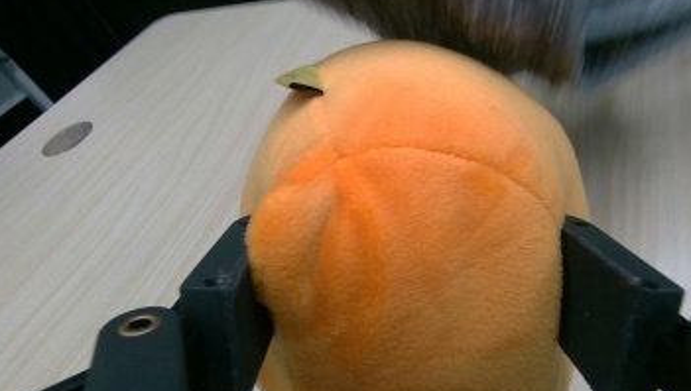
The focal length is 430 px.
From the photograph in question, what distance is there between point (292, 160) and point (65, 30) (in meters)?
1.800

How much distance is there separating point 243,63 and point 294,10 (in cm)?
10.2

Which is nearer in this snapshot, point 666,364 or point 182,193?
point 666,364

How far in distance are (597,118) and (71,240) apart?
1.143ft

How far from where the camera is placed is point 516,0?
137 millimetres

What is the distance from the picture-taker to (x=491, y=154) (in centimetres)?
7.8

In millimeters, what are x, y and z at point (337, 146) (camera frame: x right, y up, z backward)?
(-1, 9, -79)

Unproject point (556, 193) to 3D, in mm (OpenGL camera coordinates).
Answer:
(43, 0, -85)

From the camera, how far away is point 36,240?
1.034ft

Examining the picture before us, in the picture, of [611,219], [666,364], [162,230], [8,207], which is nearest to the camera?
[666,364]

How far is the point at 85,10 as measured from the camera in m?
1.418

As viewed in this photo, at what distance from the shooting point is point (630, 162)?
212mm

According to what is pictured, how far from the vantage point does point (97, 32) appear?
145.3 centimetres

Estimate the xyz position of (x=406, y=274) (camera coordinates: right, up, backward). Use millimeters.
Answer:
(11, -14, -75)

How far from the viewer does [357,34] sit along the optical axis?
39.7cm

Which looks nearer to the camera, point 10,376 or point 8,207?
point 10,376

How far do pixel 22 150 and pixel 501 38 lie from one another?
460mm

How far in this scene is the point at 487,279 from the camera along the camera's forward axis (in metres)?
0.076

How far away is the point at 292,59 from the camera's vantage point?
0.395 m

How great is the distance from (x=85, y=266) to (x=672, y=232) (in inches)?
12.91

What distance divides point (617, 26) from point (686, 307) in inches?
4.38

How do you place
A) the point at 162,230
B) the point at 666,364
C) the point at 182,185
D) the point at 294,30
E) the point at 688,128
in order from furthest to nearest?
the point at 294,30 → the point at 182,185 → the point at 162,230 → the point at 688,128 → the point at 666,364

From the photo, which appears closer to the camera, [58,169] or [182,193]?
[182,193]
